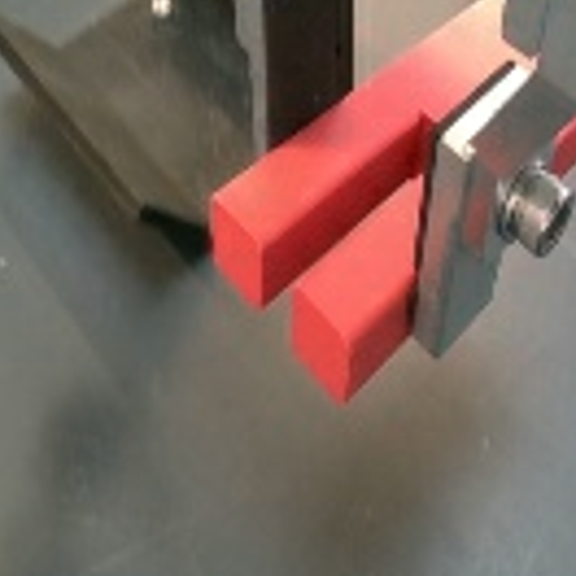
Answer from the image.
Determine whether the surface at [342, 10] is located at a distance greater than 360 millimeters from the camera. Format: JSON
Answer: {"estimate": false}
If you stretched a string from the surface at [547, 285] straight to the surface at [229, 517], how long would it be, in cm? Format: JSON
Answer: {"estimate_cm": 13.6}
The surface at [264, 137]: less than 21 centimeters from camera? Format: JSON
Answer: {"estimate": true}
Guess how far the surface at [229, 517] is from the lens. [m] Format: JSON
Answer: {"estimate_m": 0.222}
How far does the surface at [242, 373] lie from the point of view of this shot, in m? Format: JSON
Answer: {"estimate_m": 0.248}
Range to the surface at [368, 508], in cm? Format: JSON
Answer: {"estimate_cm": 21.9}
